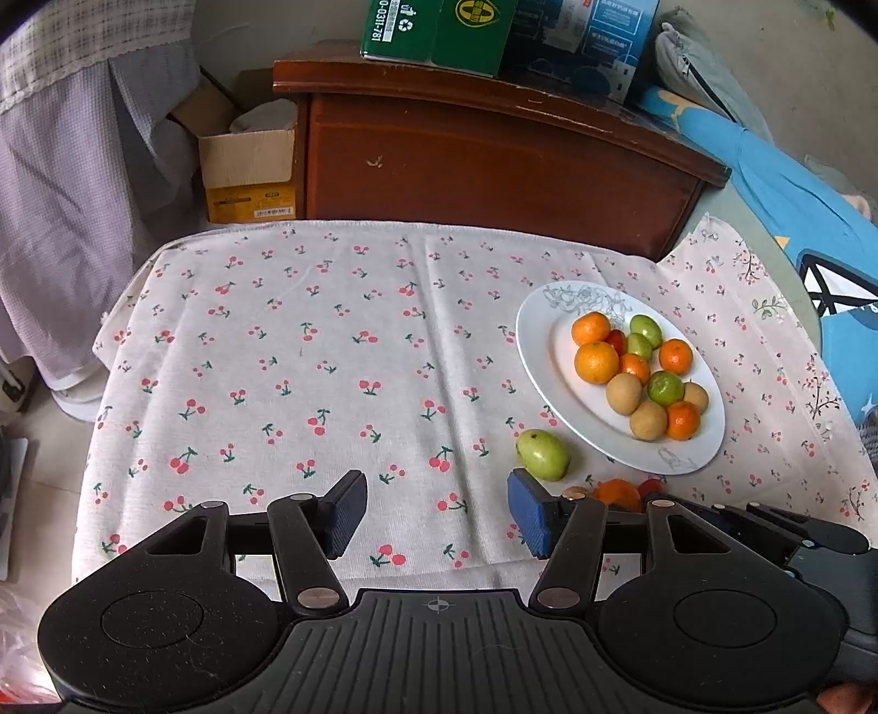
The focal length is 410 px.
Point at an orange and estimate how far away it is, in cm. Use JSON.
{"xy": [596, 363], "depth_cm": 28.2}
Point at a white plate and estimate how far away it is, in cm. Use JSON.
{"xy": [547, 348], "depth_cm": 31.1}
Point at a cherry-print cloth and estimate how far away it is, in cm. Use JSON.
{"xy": [273, 358], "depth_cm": 26.4}
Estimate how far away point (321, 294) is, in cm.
31.4
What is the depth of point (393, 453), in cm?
23.8
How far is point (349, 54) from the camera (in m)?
0.276
